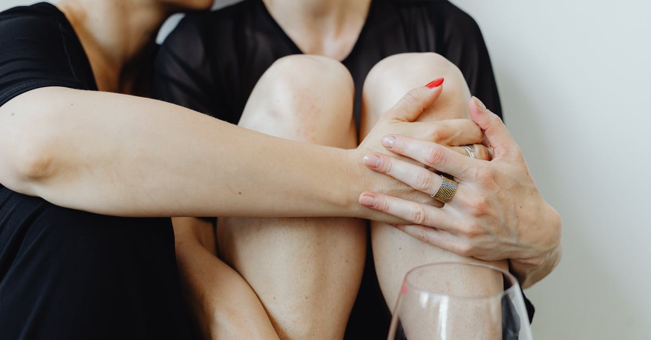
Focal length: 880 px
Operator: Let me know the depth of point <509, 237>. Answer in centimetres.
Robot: 80.7 centimeters.
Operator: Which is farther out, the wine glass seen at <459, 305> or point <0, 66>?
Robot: Point <0, 66>.
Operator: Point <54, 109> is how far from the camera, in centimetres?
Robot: 74.0 centimeters.
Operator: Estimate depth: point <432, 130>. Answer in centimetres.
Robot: 79.5 centimeters.
